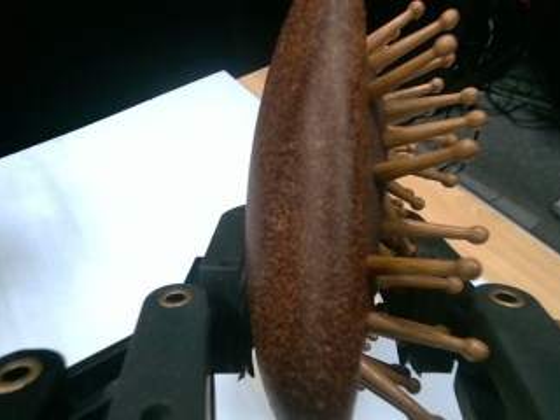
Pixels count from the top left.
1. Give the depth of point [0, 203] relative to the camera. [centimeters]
43.4 centimeters
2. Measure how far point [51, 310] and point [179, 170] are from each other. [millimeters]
200 millimeters
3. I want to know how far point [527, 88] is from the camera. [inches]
66.1 inches
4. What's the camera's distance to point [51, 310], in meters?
0.349 meters
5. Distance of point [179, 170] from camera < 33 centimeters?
No
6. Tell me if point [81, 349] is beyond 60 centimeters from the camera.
No
